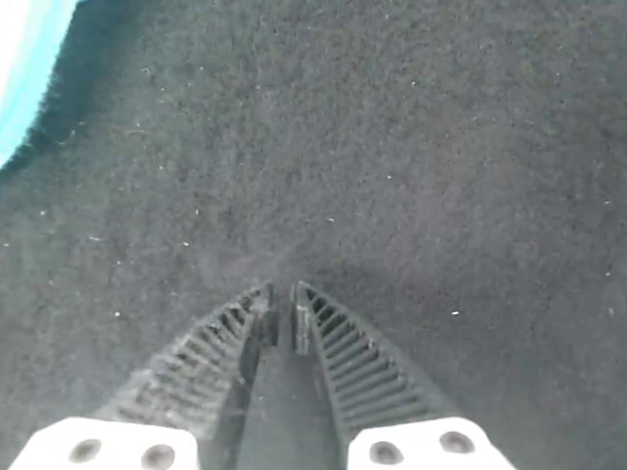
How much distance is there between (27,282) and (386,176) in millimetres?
116

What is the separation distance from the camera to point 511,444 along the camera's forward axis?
135mm

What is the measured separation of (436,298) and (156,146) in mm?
99

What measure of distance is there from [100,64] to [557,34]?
149 mm

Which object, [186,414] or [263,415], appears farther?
[263,415]

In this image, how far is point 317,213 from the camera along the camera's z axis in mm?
141

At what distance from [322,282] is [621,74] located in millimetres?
118

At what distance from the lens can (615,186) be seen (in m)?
0.145

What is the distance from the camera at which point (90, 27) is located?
5.81 inches

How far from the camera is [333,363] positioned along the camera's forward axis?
4.02 inches

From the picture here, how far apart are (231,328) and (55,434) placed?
0.144 ft

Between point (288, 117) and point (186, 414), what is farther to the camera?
point (288, 117)

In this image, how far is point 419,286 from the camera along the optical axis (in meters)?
0.137

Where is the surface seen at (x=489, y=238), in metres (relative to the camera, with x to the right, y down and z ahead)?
(0.054, 0.001, 0.140)

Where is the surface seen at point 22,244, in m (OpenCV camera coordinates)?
(-0.090, 0.003, 0.139)

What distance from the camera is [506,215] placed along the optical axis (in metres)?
0.144

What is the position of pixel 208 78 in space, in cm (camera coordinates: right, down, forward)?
(-3.5, -5.2, 14.8)

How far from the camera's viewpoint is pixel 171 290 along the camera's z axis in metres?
0.136

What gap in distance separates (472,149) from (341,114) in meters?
0.044

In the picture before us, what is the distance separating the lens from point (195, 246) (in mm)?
138

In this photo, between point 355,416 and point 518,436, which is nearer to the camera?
point 355,416
